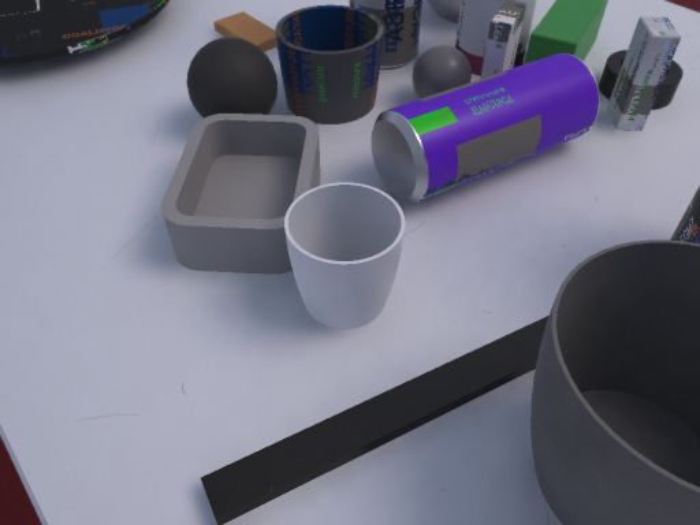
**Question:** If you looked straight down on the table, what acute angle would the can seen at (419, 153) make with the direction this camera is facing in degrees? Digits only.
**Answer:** 59

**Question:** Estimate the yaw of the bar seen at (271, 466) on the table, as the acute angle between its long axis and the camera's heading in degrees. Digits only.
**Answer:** 62

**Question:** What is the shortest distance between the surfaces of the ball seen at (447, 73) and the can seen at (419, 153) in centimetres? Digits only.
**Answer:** 2.2

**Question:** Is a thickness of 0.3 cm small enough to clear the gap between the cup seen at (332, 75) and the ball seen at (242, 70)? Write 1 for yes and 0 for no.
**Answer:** 1

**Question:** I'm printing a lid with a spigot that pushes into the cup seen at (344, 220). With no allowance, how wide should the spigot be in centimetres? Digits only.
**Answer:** 4.9

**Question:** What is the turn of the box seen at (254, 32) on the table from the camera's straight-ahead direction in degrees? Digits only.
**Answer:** 41

